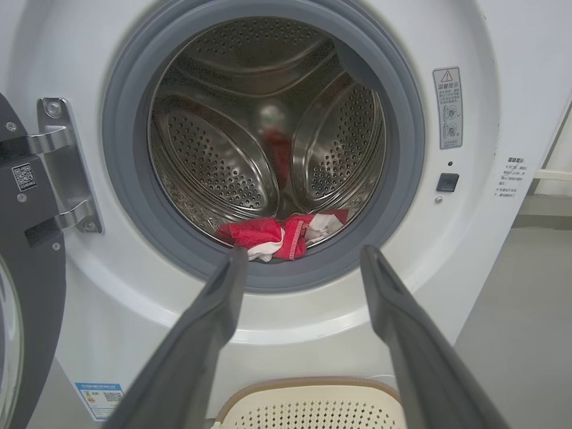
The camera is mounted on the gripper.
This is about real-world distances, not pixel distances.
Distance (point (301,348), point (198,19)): 409 mm.
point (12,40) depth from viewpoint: 223 mm.
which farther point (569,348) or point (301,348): Point (569,348).
